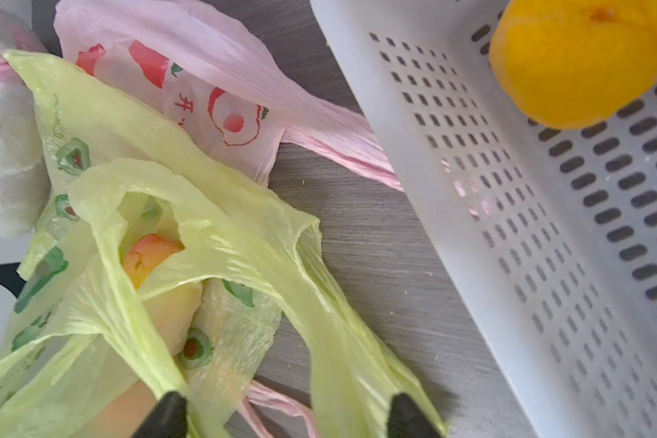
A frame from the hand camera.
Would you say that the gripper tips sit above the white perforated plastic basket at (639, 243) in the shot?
no
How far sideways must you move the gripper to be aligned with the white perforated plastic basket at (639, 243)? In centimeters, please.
16.4 centimeters to the right
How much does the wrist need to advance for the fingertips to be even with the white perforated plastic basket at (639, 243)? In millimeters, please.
91 millimeters
